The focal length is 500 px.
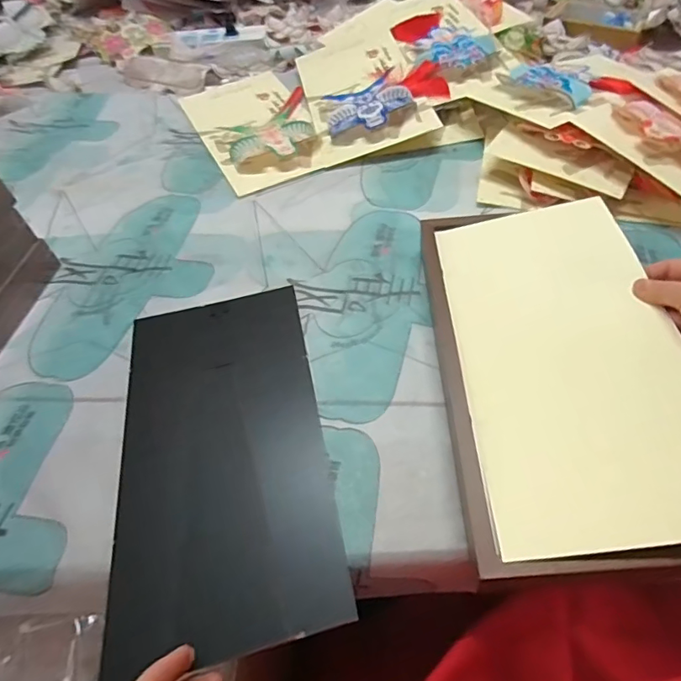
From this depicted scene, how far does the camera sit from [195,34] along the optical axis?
96.0 cm

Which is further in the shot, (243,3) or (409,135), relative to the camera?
(243,3)

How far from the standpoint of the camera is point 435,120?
66.8 centimetres

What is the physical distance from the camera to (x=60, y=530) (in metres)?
0.43

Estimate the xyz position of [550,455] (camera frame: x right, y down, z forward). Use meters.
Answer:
(0.156, 0.084, 0.366)

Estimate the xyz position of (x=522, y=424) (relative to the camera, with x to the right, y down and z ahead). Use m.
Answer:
(0.142, 0.064, 0.383)

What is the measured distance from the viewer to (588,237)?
45.6cm

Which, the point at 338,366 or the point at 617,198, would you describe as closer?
the point at 338,366

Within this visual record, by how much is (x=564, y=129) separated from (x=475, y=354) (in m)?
0.36

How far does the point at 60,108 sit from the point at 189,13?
0.37 meters

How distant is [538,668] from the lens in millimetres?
407

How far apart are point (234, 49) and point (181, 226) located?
497 millimetres

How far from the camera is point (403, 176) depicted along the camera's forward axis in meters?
0.65

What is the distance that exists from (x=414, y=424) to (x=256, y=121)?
1.929 ft

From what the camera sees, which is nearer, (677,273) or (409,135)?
(677,273)

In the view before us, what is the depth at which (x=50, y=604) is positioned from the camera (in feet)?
1.35

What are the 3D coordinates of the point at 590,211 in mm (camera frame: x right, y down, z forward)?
(253, -130, 474)

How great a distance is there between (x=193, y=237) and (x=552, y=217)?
424 mm

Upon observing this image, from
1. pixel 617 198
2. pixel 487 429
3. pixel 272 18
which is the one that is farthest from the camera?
pixel 272 18

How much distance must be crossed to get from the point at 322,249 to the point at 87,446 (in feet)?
1.01

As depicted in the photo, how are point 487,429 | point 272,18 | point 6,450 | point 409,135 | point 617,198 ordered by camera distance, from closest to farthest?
point 487,429
point 6,450
point 617,198
point 409,135
point 272,18

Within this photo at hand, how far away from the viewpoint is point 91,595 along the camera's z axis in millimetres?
416

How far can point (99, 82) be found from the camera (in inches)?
36.75
